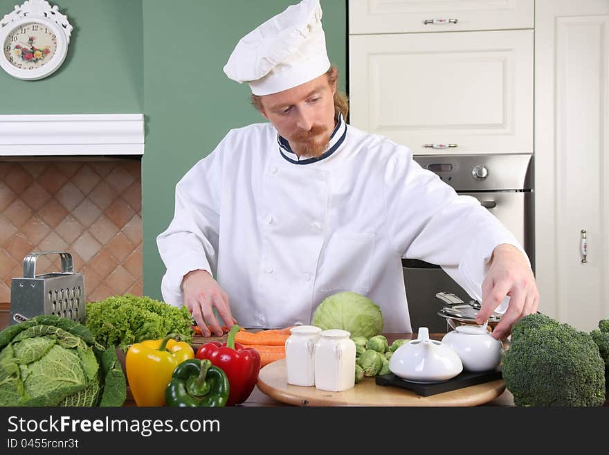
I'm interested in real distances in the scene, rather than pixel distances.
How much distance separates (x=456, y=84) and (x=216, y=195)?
48.3 inches

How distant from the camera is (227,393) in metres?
0.83

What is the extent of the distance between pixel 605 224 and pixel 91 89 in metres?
2.32

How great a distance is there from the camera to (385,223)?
1.68m

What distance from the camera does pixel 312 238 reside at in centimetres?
168

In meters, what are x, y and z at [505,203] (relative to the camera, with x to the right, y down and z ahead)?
(0.85, -0.10, 2.51)

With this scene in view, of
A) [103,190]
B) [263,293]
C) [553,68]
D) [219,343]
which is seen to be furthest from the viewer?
[103,190]

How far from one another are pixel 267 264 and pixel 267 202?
0.59 feet

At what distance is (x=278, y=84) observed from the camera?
1546mm

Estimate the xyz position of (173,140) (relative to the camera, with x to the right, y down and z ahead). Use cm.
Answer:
(-57, -38, 258)

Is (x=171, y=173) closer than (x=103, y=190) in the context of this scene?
Yes

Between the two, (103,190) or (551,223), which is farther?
(103,190)

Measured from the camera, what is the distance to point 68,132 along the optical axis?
264cm

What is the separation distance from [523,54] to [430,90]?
40 centimetres

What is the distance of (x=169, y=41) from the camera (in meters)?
2.57

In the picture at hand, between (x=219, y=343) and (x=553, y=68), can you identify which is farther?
(x=553, y=68)

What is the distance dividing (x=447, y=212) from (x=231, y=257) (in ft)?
2.15

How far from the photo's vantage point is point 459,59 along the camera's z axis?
2490 millimetres

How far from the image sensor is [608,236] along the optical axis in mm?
2477

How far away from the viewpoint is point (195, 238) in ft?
5.71

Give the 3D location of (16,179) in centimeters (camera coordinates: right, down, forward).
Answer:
(-150, -25, 310)

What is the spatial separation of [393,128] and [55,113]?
1521 millimetres

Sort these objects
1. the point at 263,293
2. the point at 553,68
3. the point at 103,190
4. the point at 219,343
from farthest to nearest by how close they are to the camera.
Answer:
1. the point at 103,190
2. the point at 553,68
3. the point at 263,293
4. the point at 219,343
